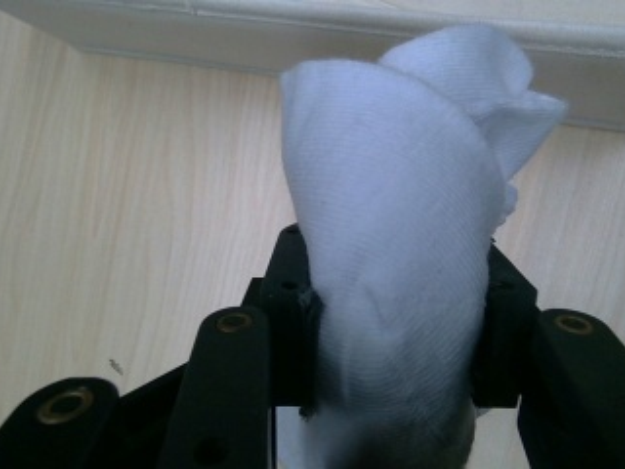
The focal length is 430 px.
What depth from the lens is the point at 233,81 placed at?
297 millimetres

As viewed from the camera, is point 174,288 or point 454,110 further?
point 174,288

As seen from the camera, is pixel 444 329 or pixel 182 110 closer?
pixel 444 329

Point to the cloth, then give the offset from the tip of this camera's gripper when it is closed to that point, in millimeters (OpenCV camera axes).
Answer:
(407, 213), offset (0, -11, -36)

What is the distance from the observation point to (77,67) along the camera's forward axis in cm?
34.2

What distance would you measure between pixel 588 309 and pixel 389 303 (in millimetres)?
207

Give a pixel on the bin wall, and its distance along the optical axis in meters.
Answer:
[612,67], 0.146 meters

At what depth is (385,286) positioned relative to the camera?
76mm

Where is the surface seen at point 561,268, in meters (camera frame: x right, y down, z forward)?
(0.140, 0.019, 0.229)

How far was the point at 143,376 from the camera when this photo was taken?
327 mm

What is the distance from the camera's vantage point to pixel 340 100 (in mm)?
81

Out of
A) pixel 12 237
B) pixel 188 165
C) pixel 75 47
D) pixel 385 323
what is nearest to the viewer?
pixel 385 323

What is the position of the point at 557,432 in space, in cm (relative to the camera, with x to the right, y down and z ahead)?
(3.6, 2.9, 6.0)

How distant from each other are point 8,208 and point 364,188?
1.286 ft

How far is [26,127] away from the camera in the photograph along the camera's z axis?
0.361 meters

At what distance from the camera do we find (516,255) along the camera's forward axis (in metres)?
0.237

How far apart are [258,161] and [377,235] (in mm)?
226

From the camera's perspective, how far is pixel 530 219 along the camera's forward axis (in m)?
0.234

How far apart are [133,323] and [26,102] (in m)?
0.203
